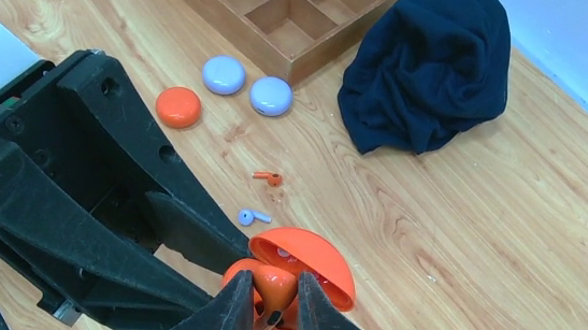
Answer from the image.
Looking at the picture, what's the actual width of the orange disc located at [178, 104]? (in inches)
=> 1.9in
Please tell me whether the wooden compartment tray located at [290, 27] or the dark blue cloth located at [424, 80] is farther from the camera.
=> the wooden compartment tray
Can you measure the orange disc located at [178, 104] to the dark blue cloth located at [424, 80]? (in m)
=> 0.266m
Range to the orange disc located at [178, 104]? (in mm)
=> 456mm
